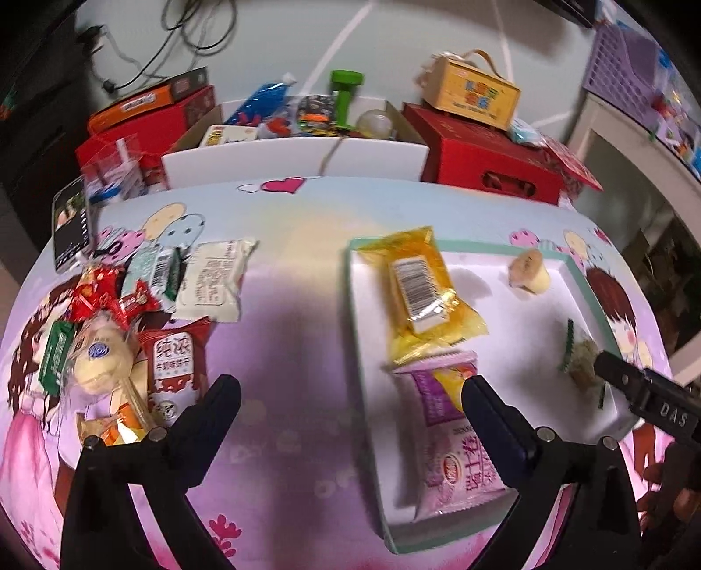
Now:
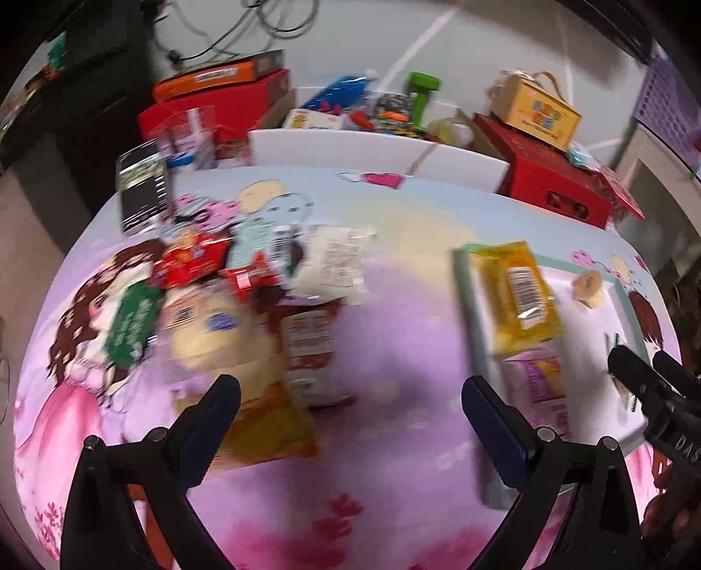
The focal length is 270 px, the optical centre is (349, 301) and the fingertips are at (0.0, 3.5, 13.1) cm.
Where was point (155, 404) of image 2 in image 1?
[74, 426]
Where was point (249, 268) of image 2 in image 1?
[131, 296]
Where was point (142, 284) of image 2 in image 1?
[59, 319]
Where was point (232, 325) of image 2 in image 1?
[103, 352]
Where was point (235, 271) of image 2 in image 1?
[117, 301]
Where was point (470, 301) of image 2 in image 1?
[351, 306]
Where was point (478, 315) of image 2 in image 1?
[355, 321]
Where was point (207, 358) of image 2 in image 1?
[94, 383]
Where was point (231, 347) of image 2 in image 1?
[107, 372]
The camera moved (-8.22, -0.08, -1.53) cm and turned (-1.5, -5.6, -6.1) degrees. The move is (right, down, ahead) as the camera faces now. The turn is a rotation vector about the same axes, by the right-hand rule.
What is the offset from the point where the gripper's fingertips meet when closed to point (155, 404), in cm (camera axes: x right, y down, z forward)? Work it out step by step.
Match in image 1: (74, 426)
Lens distortion: too large to triangulate
Depth ≈ 16.2 cm
Right of the camera ≈ -15.5 cm
Down from the camera ≈ 8.1 cm
From the fingertips = (right, down, depth) - fingertips = (-15.5, 8.1, 16.2) - (0.0, 3.5, 13.1) = (-15.5, 4.6, 3.1) cm
Is that point where the fingertips would close? no
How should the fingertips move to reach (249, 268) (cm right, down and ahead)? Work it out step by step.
Match in image 1: (131, 296)
Lens distortion: too large to triangulate
Depth ≈ 19.4 cm
Right of the camera ≈ -7.5 cm
Down from the camera ≈ -2.5 cm
From the fingertips = (right, down, depth) - fingertips = (-7.5, -2.5, 19.4) - (0.0, 3.5, 13.1) = (-7.5, -6.0, 6.3) cm
Is that point where the fingertips would close? no
